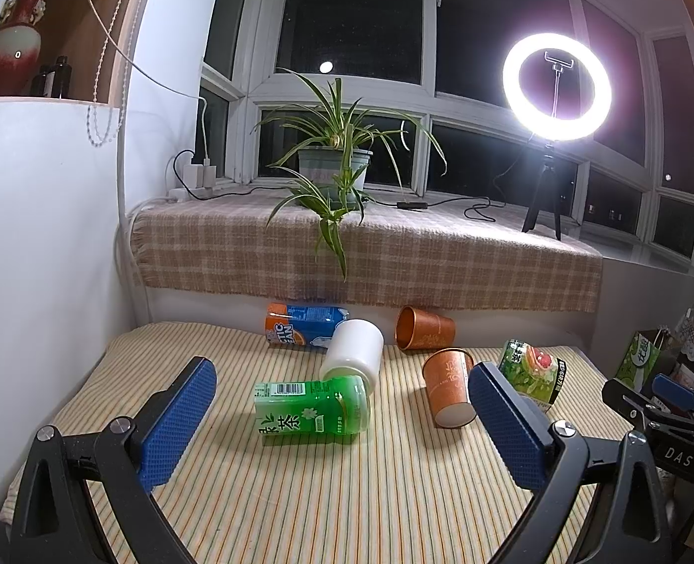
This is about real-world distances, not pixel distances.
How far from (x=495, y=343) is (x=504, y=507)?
36.7 centimetres

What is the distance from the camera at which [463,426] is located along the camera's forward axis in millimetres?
331

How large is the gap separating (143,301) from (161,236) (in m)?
0.142

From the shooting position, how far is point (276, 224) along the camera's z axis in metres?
0.448

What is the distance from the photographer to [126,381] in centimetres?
32.1

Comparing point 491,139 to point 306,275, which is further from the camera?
point 491,139

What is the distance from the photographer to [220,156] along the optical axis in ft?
3.338

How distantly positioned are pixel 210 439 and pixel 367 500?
0.573 feet

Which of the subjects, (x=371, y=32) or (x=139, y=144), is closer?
(x=139, y=144)

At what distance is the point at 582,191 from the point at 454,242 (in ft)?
4.315

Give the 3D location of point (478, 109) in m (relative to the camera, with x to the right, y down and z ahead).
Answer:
(0.556, -0.713, 1.046)

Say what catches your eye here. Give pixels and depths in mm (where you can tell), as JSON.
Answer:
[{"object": "green tea cup", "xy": [311, 410], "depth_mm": 285}, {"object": "striped cloth", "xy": [338, 517], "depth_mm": 215}, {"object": "blue-orange cup", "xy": [303, 326], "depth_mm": 441}, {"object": "green grapefruit cup", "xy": [531, 370], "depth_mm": 332}, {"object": "white wall", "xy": [30, 258]}, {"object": "white cup", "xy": [354, 353], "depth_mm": 355}]

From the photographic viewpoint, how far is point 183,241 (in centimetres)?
44.7

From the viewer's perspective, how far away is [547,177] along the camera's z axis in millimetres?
527

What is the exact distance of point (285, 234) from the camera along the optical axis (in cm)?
45.3

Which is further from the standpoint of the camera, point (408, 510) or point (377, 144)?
point (377, 144)

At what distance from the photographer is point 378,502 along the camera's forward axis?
0.232 metres

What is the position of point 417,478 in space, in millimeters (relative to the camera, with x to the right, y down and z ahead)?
(74, 201, 261)
